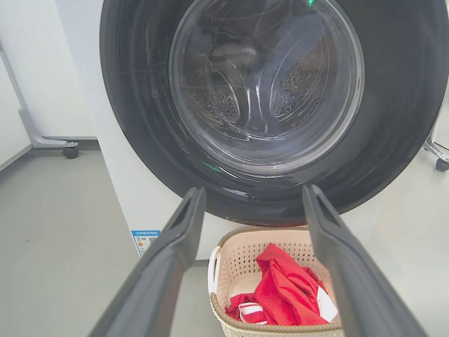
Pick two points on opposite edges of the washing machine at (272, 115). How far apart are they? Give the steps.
Actual size ≈ 52.3 cm
Opposite edges: (90, 115), (437, 115)
Size in the image = 437 − 90 = 347 px
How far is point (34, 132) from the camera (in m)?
1.022
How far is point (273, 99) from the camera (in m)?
0.462
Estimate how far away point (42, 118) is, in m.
1.009
